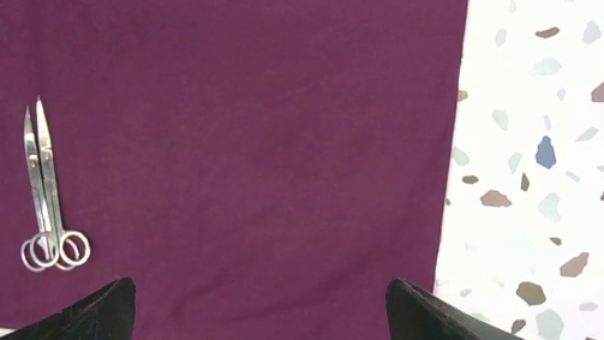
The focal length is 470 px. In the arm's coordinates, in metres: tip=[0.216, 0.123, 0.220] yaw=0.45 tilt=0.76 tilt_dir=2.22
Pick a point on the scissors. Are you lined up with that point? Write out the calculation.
Scissors: at (64, 248)
Going straight down, the gripper lands at: (316, 220)
Error right in the picture ≈ -0.208 m
Error up in the picture ≈ -0.026 m
Picture right, in the arm's axes = (cos(yaw), sin(yaw)) = (cos(0.45), sin(0.45)) = (0.900, 0.435)
Picture up, in the arm's axes = (-sin(yaw), cos(yaw)) = (-0.435, 0.900)
Move = error right × picture right + error up × picture up = -0.208 × (0.900, 0.435) + (-0.026) × (-0.435, 0.900) = (-0.176, -0.114) m
New position = tip + move = (0.216, 0.123) + (-0.176, -0.114) = (0.040, 0.009) m
Length of the move = √((-0.176)² + (-0.114)²) = 0.210 m
Lined up (within 0.02 m)? 0.210 ≥ 0.02, so no
